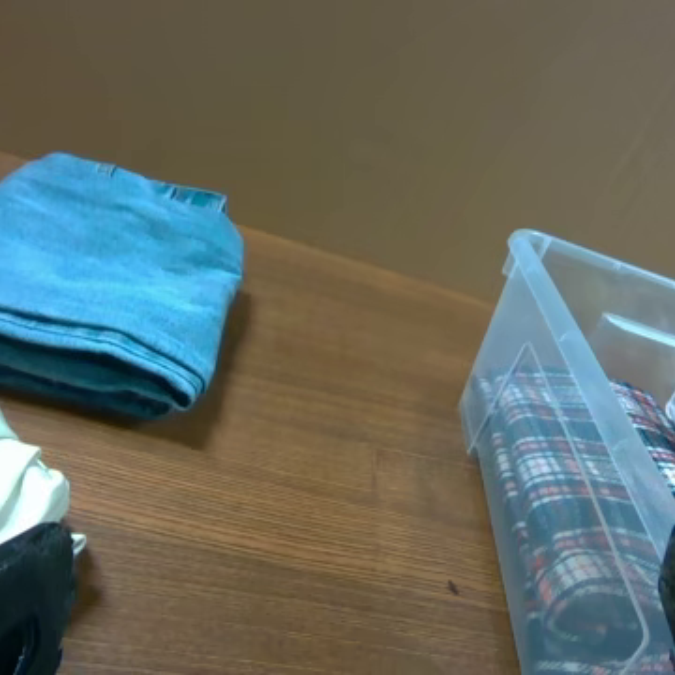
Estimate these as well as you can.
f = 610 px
TCP approach distance the container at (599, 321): 0.346 m
the blue cloth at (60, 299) lateral displacement relative to the gripper: left: 0.170 m
the container L-R distance from jaws: right: 0.169 m
forward TCP travel left to the blue cloth: 0.234 m
